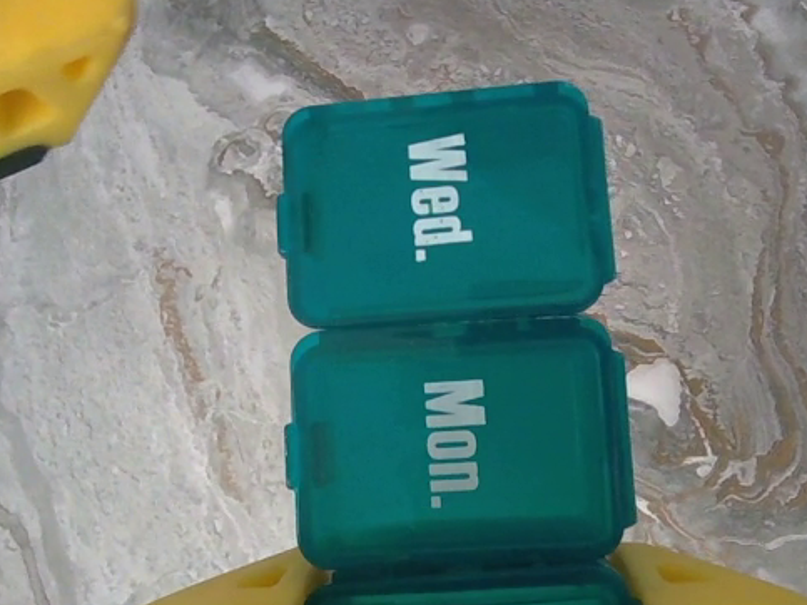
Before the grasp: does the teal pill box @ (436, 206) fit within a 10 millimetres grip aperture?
no
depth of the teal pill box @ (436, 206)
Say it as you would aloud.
seventy-eight millimetres
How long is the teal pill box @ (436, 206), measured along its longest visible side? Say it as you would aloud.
forty millimetres
